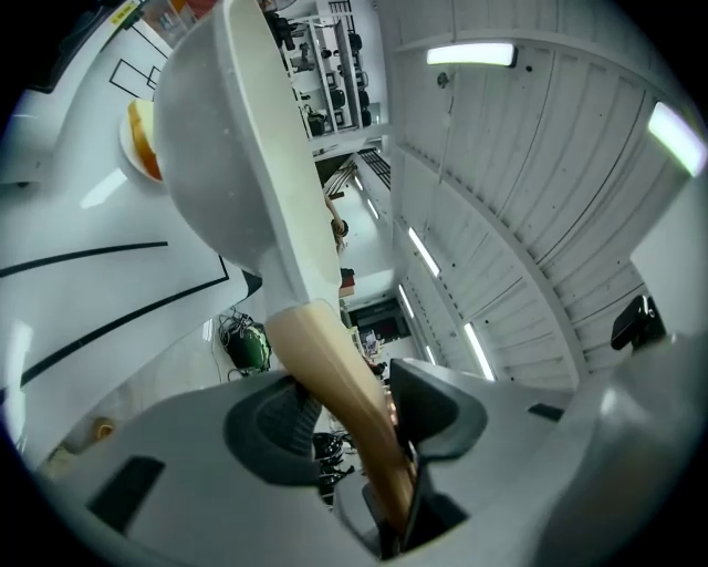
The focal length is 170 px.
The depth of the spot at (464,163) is 6 ft.
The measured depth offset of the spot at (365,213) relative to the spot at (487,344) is 9 ft.
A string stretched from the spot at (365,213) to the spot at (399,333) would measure 12 ft.
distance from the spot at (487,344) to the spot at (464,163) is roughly 9 ft
